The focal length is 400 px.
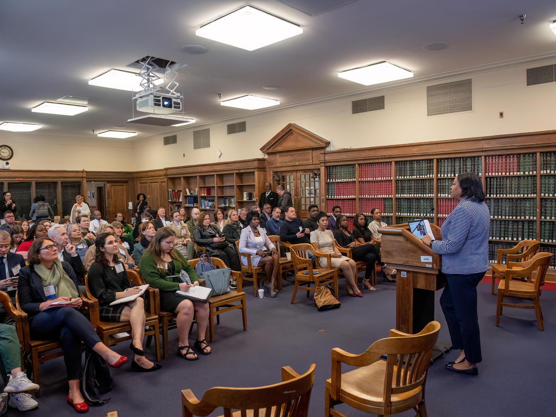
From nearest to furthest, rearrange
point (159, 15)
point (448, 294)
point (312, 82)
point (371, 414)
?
point (371, 414), point (448, 294), point (159, 15), point (312, 82)

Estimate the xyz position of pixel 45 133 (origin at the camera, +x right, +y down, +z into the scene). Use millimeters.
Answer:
(-7434, -2409, 13048)

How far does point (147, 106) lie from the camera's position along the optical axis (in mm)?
6155

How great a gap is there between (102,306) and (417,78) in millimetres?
6581

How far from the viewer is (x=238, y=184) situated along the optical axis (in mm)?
10917

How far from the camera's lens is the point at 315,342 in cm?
409

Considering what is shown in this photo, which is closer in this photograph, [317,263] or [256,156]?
[317,263]

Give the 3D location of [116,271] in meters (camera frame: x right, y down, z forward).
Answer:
(-1.51, 0.59, 3.79)

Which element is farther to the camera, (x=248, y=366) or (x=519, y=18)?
(x=519, y=18)

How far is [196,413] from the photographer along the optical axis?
1.75 m

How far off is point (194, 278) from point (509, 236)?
5343 millimetres

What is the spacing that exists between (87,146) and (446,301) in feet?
44.6

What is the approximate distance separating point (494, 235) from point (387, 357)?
5691 mm

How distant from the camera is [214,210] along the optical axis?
11774mm

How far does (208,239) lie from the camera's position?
657 centimetres

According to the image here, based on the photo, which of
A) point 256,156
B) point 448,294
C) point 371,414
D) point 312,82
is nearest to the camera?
point 371,414

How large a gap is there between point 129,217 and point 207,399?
47.3ft

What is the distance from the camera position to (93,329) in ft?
10.4

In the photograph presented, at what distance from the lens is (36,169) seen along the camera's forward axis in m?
13.0

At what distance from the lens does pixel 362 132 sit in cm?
847

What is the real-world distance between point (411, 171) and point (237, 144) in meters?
5.22

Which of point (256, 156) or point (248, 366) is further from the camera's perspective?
point (256, 156)

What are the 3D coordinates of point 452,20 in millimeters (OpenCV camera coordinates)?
(2177, -2336, 4938)
